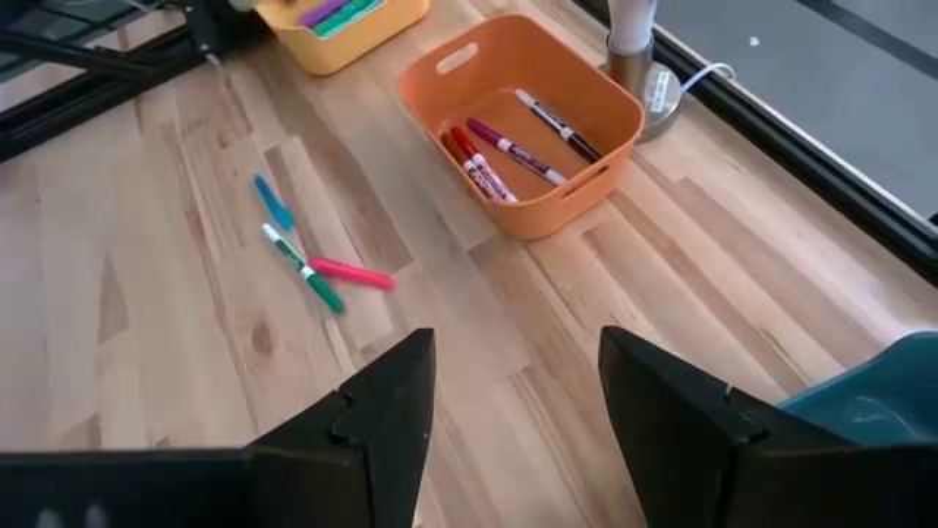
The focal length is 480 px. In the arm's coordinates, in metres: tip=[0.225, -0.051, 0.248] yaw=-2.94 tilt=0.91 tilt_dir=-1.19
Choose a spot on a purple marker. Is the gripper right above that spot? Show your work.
Purple marker: at (496, 140)
Going straight down, the gripper lands at: (574, 476)
Gap right in the image ≈ -0.047 m
Gap up in the image ≈ 0.305 m
Image right, in the arm's axes = (cos(yaw), sin(yaw)) = (cos(-2.94), sin(-2.94)) = (-0.980, -0.200)
Image up, in the arm's axes = (-sin(yaw), cos(yaw)) = (0.200, -0.980)
Move = gap right × image right + gap up × image up = -0.047 × (-0.980, -0.200) + 0.305 × (0.200, -0.980) = (0.107, -0.289) m
Target = tip + move = (0.225, -0.051) + (0.107, -0.289) = (0.332, -0.340) m
Length of the move = √(0.107² + (-0.289)²) = 0.308 m
Lined up (within 0.02 m)? 0.308 ≥ 0.02, so no
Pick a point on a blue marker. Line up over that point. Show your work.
Blue marker: at (279, 210)
Going straight down, the gripper lands at: (574, 476)
Gap right in the image ≈ -0.274 m
Gap up in the image ≈ 0.253 m
Image right, in the arm's axes = (cos(yaw), sin(yaw)) = (cos(-2.94), sin(-2.94)) = (-0.980, -0.200)
Image up, in the arm's axes = (-sin(yaw), cos(yaw)) = (0.200, -0.980)
Move = gap right × image right + gap up × image up = -0.274 × (-0.980, -0.200) + 0.253 × (0.200, -0.980) = (0.319, -0.193) m
Target = tip + move = (0.225, -0.051) + (0.319, -0.193) = (0.544, -0.244) m
Length of the move = √(0.319² + (-0.193)²) = 0.373 m
Lined up already (within 0.02 m)? 0.373 ≥ 0.02, so no
